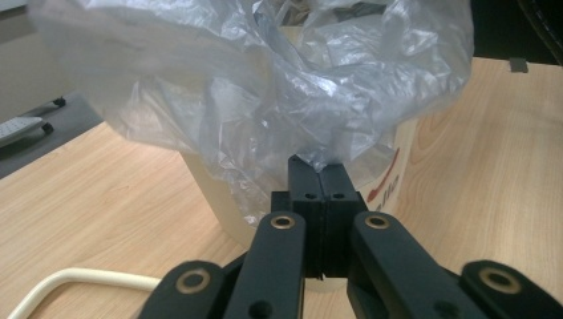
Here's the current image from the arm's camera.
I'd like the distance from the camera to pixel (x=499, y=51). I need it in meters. about 0.482 m
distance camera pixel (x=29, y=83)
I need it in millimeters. about 1165 mm
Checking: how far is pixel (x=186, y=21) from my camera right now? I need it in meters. about 0.098 m
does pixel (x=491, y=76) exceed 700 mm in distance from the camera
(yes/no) no
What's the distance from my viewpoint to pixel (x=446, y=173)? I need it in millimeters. about 299 mm
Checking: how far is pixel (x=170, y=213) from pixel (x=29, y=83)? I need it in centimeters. about 130.2 cm
